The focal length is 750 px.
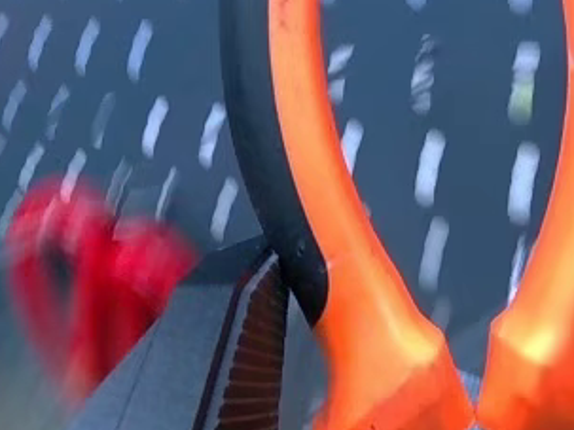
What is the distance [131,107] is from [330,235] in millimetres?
116

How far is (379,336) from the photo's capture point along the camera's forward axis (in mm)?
83

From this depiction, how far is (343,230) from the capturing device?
84 mm

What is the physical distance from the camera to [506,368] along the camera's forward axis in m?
0.083

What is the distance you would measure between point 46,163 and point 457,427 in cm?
15.9

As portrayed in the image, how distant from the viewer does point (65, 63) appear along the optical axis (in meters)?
0.198

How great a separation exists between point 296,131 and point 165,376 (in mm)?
30

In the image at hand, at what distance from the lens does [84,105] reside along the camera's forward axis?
0.649 feet

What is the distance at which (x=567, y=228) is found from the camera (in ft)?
0.273

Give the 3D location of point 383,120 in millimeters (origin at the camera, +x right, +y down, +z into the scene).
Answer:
(20, -19, 150)

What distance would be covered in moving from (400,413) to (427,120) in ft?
0.246

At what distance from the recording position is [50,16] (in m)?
0.194

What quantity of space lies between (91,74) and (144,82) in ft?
0.060

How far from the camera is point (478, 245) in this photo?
0.145 meters

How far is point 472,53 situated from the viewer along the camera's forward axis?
136mm

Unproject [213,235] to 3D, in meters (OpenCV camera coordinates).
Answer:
(-0.017, 0.005, 0.186)

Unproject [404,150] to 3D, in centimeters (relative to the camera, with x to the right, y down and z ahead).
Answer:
(2.4, -1.3, 14.9)

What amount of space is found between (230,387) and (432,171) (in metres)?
0.086
